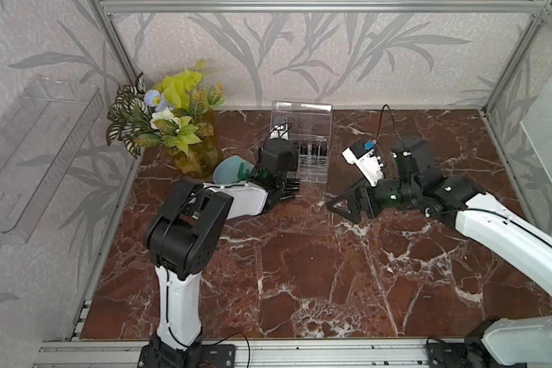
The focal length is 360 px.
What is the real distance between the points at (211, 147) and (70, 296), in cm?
50.8
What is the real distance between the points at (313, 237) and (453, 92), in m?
0.712
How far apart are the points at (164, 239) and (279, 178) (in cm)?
32.6
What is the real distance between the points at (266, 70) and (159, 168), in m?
0.447
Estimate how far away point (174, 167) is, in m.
1.065
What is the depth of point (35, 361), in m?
0.760
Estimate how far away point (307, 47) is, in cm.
110.0
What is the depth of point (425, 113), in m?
1.224
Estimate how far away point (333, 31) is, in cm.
105.7
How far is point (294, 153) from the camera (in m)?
0.903
